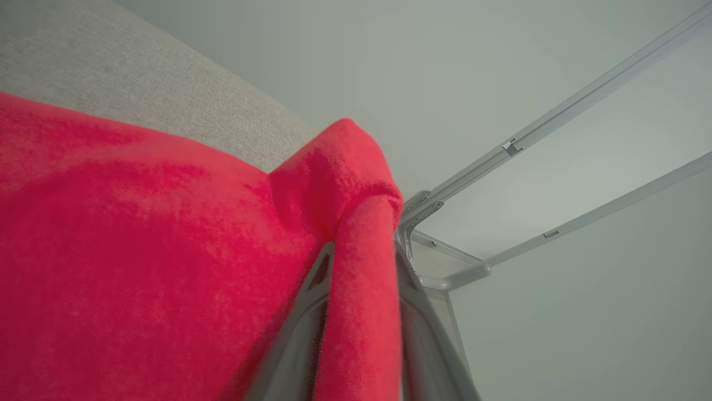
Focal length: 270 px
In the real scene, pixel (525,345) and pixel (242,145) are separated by 792 mm, point to point.
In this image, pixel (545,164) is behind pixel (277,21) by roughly 347 mm.
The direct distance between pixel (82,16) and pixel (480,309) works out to 924 mm.
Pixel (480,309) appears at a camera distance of 802 mm.
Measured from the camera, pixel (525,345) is 687 mm away.
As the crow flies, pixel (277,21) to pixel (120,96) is 411 mm.
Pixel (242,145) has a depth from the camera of 216 mm.
